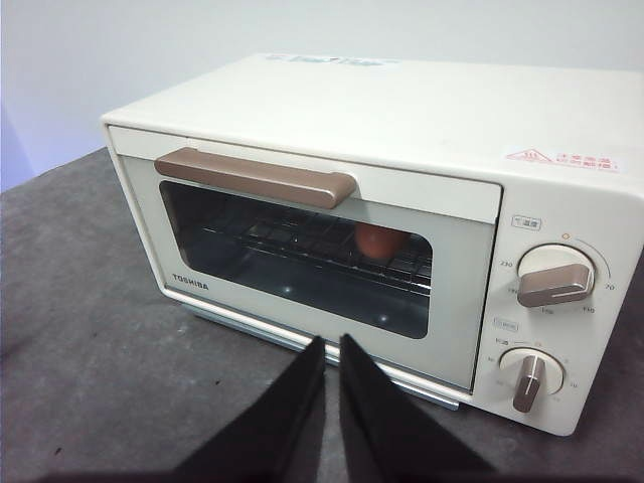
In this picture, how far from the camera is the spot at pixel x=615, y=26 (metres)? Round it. It's 0.53 m away.
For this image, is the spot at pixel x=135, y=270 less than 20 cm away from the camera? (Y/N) N
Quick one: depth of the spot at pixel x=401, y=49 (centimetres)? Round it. Looks like 64 cm.
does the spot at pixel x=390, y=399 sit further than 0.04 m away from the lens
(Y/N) Y
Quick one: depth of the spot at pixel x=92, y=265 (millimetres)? 528 mm.
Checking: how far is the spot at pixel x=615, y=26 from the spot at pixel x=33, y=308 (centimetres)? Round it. Somewhere around 72 cm.
